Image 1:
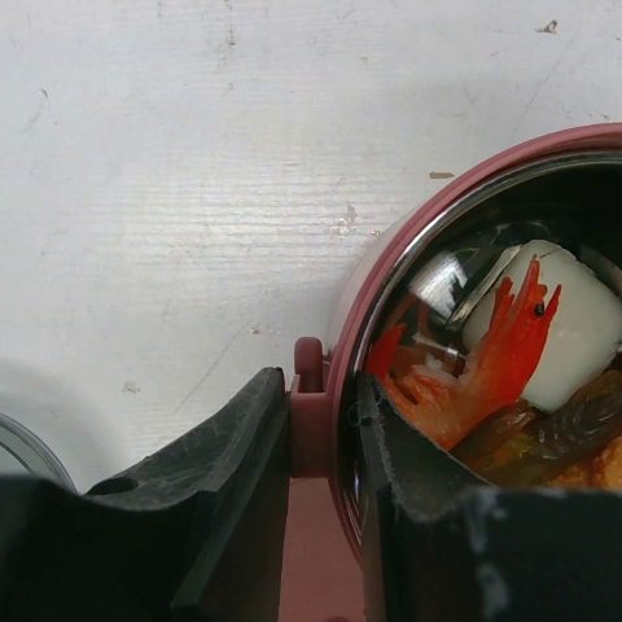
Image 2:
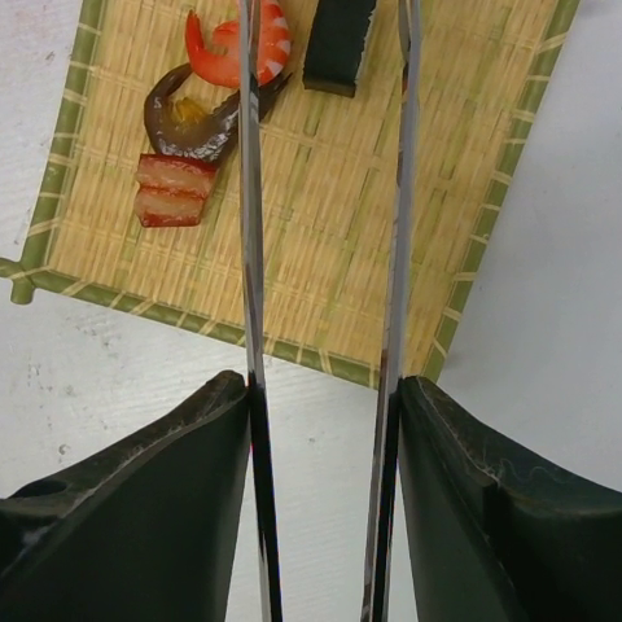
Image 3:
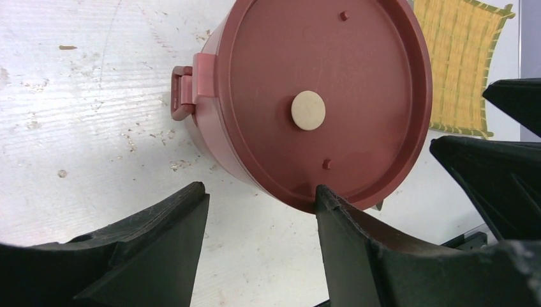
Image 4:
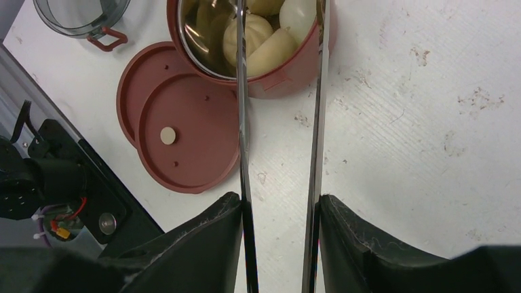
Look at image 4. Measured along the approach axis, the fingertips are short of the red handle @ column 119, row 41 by 285 millimeters.
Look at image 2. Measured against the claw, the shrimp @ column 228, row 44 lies left.
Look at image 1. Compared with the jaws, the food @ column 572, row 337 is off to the right.
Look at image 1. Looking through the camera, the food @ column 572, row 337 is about 156 millimeters away.
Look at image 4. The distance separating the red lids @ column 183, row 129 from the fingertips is 246 millimeters.
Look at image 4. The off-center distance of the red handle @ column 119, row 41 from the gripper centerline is 213 millimeters to the left.
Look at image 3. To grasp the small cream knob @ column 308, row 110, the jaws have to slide right.
